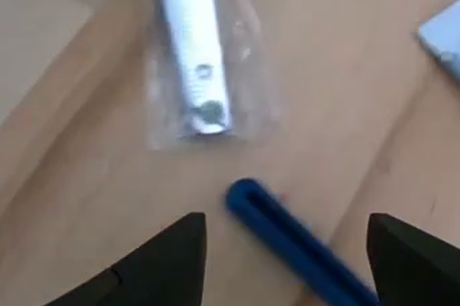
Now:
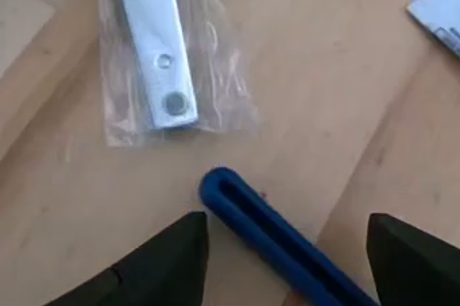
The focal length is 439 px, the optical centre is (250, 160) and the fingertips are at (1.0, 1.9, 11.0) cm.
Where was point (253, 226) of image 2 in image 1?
[274, 230]
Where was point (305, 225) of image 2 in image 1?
[318, 228]
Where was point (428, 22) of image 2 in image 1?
[433, 46]
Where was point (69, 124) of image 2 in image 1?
[109, 126]
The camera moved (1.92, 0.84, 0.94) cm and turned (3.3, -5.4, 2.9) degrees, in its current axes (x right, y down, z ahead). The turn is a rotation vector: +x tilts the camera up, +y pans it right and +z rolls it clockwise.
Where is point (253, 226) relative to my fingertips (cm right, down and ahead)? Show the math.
In image 1: (274, 230)
Lens distortion: small
Without the rotation = (274, 230) rotated by (-3.3, 5.4, -2.9) degrees = (321, 255)
Shift in x = 321 - 253 = 68 px
Pixels from centre = 321 - 250 = 71 px
Depth = (focal length * move right - pixels from centre * move ahead) / shift = (439 * 1.92 - 71 * 0.94) / 68 = (842.88 - 66.74) / 68 = 776.14 / 68 = 11.4 cm
Right of the camera = (x - centre x) * depth / focal length = (253 - 250) * 11.4 / 439 = 0.1 cm
Down from the camera = (y - centre y) * depth / focal length = (226 - 160) * 11.4 / 439 = 1.7 cm
From the fingertips = (right, down, depth) - fingertips = (0.1, 1.7, 11.4) - (1.0, 1.9, 11.0) = (-0.9, -0.2, 0.4) cm
Between the fingers? yes
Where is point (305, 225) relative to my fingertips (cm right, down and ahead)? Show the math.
In image 1: (318, 228)
Lens distortion: small
Without the rotation = (318, 228) rotated by (-3.3, 5.4, -2.9) degrees = (366, 251)
Shift in x = 366 - 305 = 61 px
Pixels from centre = 366 - 250 = 116 px
Depth = (focal length * move right - pixels from centre * move ahead) / shift = (439 * 1.92 - 116 * 0.94) / 61 = (842.88 - 109.04) / 61 = 733.84 / 61 = 12.0 cm
Right of the camera = (x - centre x) * depth / focal length = (305 - 250) * 12.0 / 439 = 1.5 cm
Down from the camera = (y - centre y) * depth / focal length = (225 - 160) * 12.0 / 439 = 1.8 cm
From the fingertips = (right, down, depth) - fingertips = (1.5, 1.8, 12.0) - (1.0, 1.9, 11.0) = (0.5, -0.1, 1.0) cm
Between the fingers? maybe
